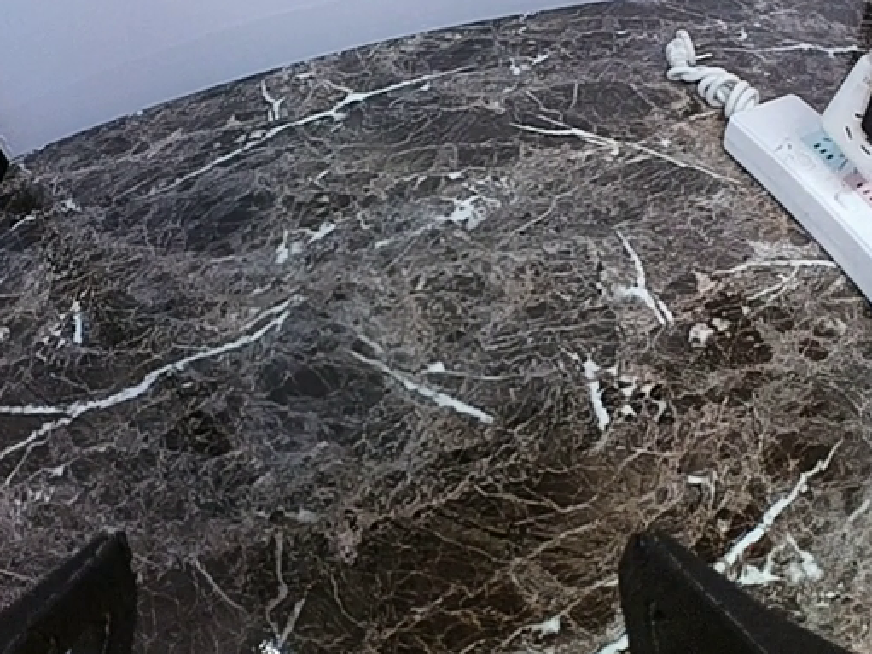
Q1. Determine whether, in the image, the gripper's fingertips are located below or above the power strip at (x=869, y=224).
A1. Below

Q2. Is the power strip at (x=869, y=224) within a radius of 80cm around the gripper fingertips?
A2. Yes

